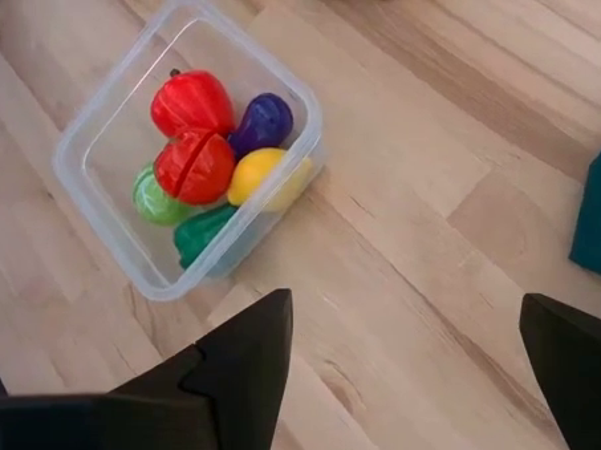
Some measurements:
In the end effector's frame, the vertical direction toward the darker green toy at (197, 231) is down.
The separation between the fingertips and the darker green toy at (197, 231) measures 227 mm.
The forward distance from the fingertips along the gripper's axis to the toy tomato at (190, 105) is 227 mm.
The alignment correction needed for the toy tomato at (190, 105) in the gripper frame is 136 mm to the left and 37 mm up.
